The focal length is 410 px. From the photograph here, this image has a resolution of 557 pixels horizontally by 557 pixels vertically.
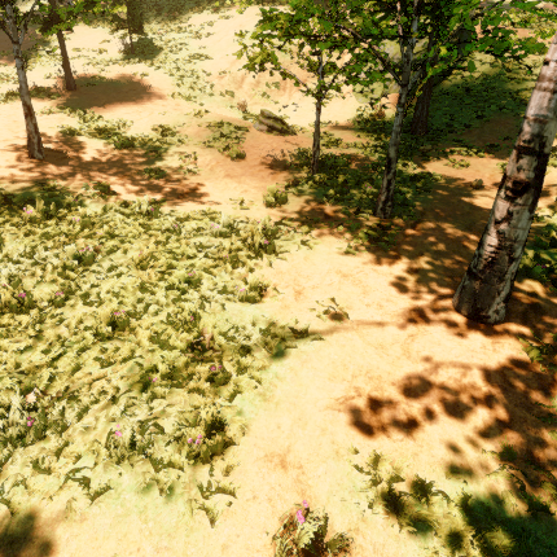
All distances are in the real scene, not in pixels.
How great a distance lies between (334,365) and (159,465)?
2.79m

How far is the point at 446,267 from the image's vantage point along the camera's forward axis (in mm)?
8832

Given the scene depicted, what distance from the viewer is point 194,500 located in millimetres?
4693

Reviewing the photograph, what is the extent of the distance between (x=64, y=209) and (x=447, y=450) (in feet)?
31.2

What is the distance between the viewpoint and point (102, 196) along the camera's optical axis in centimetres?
1081

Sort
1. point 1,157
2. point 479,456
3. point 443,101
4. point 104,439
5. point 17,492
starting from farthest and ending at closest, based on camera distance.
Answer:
point 443,101 → point 1,157 → point 479,456 → point 104,439 → point 17,492

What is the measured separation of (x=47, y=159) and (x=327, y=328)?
33.7ft

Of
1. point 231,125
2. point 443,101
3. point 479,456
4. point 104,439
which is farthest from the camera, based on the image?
point 443,101

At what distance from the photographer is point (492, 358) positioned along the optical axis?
6881 mm

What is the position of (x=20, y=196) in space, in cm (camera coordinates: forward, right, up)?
(987, -652, 208)

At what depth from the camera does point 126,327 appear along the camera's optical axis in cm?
668

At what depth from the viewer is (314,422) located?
18.3 ft

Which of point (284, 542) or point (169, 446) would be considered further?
point (169, 446)

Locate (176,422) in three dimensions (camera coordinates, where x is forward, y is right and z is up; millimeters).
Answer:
(5351, -1299, -1788)

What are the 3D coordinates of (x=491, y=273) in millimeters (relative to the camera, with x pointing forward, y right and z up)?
(7056, 3461, 115)

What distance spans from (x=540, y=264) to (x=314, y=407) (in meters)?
6.21

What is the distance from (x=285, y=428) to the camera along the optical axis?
18.0 feet

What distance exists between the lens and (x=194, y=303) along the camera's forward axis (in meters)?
7.32

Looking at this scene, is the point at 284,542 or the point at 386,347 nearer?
the point at 284,542

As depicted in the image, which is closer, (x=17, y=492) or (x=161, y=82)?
(x=17, y=492)

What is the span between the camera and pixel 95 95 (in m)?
17.0

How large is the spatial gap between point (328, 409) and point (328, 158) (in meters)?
9.73

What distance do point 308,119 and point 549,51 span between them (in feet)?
47.0
